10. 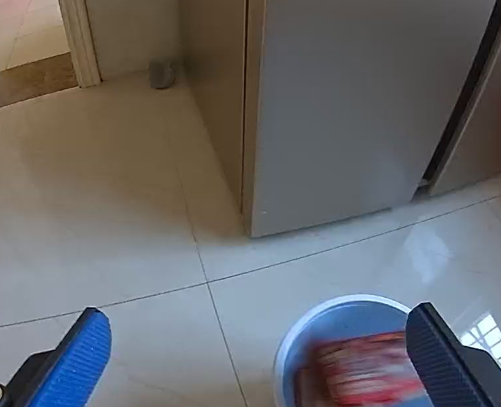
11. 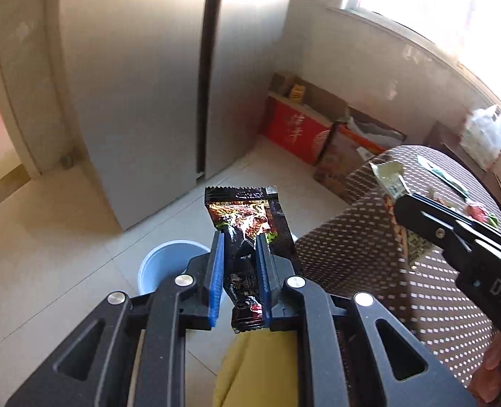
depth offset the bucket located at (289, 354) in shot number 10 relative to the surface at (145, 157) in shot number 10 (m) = -0.55
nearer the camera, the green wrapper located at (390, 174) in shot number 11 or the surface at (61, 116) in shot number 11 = green wrapper located at (390, 174) in shot number 11
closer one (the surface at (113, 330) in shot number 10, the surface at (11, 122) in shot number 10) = surface at (113, 330) in shot number 10
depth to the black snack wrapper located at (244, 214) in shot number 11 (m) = 0.14
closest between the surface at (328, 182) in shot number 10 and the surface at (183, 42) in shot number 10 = surface at (328, 182) in shot number 10
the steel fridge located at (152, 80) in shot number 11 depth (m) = 0.52
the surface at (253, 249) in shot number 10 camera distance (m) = 0.90
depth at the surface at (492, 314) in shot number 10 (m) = 0.81
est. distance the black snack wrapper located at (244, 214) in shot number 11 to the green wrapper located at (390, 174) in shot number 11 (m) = 0.10
